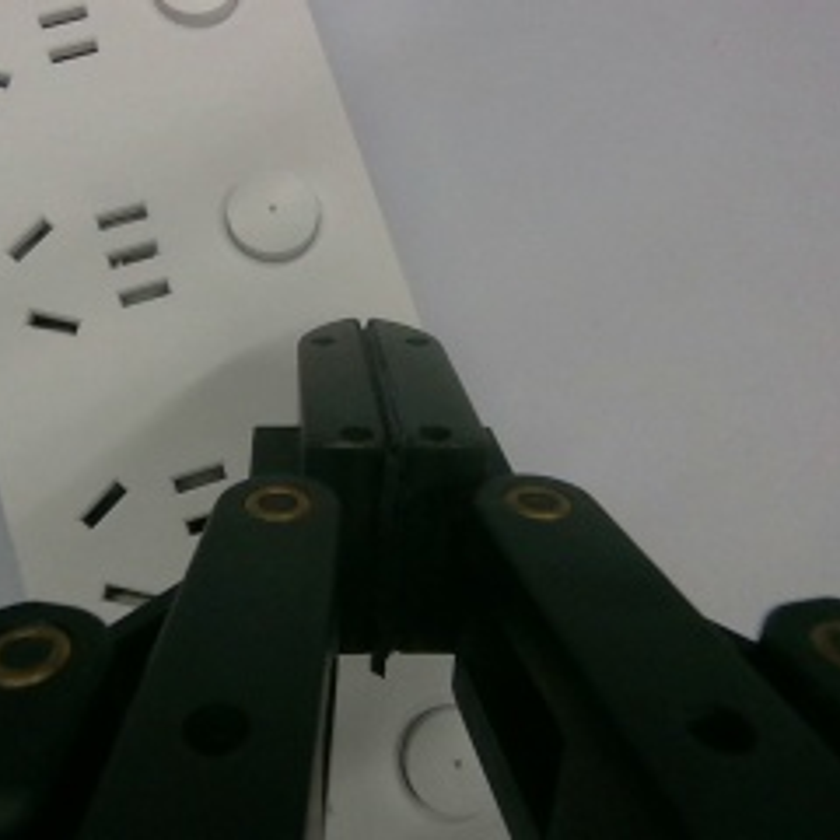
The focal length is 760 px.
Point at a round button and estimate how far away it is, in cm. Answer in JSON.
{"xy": [274, 211], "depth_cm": 12.1}
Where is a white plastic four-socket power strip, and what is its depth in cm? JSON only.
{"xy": [155, 218], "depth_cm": 12.1}
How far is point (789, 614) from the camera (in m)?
0.064
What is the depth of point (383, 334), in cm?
10.4
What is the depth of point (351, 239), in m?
0.122
